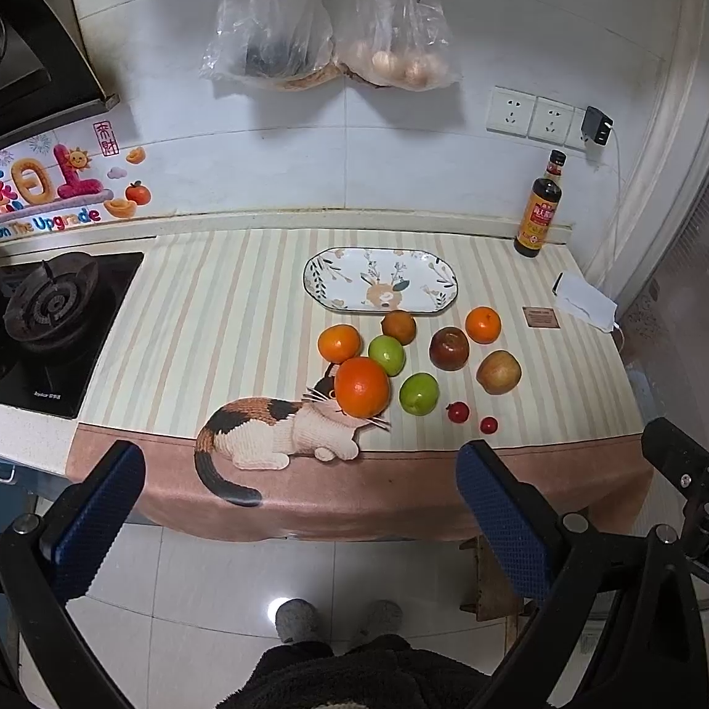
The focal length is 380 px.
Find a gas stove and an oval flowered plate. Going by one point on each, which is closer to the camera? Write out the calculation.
Gas stove: pixel (24, 337), depth ≈ 62.1 cm
Oval flowered plate: pixel (346, 278), depth ≈ 68.7 cm
Comparison: 62.1 < 68.7
Closer: gas stove
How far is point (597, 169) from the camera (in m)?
0.57
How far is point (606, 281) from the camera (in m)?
0.64
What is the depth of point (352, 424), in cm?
52.6
